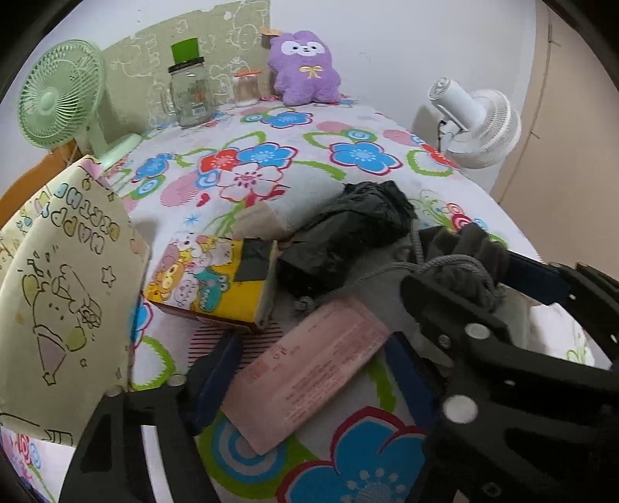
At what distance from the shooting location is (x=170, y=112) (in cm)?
41.2

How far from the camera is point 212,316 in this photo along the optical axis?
0.364 ft

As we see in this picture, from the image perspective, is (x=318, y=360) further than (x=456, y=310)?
Yes

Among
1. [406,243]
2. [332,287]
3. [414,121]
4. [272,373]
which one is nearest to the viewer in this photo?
[272,373]

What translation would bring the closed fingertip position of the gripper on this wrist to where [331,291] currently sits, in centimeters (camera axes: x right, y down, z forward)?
(1.1, -2.3, 0.4)

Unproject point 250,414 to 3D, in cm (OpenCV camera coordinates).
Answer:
(-2.9, 6.9, 9.6)

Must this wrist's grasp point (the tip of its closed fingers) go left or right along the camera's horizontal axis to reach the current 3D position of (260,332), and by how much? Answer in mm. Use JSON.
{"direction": "left", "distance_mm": 28}

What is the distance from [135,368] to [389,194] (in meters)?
0.205

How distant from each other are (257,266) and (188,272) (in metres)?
0.042

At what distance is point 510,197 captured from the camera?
32.78 inches

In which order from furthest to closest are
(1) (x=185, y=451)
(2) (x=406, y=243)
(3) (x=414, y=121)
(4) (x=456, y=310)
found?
1. (3) (x=414, y=121)
2. (2) (x=406, y=243)
3. (4) (x=456, y=310)
4. (1) (x=185, y=451)

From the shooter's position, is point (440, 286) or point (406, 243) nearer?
point (440, 286)

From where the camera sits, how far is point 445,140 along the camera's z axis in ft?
1.736

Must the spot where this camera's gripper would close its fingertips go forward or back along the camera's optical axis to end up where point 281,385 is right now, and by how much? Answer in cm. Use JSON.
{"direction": "back", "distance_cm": 2.8}

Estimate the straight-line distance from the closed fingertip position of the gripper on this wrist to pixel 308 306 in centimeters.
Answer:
1.5

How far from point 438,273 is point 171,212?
0.731 ft

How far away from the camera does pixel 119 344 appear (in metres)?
0.102

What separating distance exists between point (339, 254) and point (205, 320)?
8.2cm

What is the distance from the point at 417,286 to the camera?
90mm

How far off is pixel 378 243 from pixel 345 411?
0.104 meters

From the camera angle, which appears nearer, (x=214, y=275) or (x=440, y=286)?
(x=440, y=286)

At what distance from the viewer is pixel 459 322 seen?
67mm

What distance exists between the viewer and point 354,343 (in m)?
0.115

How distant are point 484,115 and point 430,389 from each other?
0.731 metres

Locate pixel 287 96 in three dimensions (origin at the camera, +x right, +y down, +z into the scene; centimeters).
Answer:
(-4.9, -34.1, 37.5)

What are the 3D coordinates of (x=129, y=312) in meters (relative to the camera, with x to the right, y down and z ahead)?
(-0.120, 0.028, 0.122)

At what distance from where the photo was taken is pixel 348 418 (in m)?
0.099
